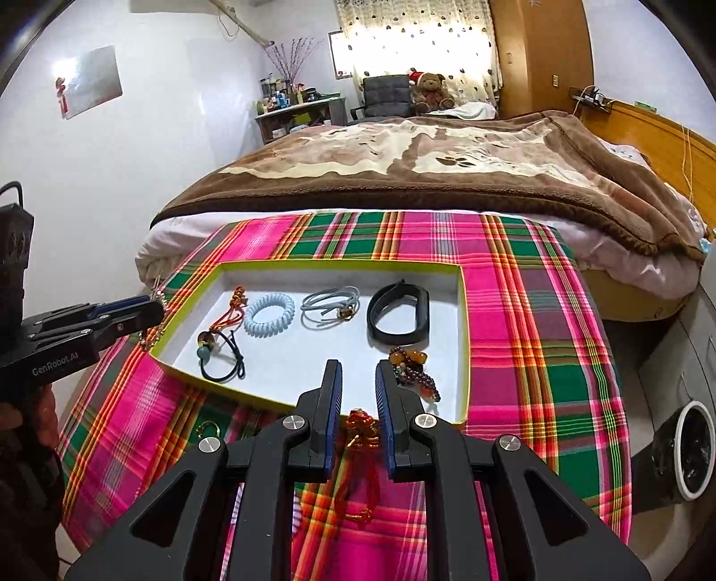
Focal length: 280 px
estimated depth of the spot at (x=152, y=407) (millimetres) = 202
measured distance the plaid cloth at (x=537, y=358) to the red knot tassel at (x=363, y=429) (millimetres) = 154
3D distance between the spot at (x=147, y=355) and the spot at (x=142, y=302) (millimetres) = 153
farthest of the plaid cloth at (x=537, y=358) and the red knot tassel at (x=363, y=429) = plaid cloth
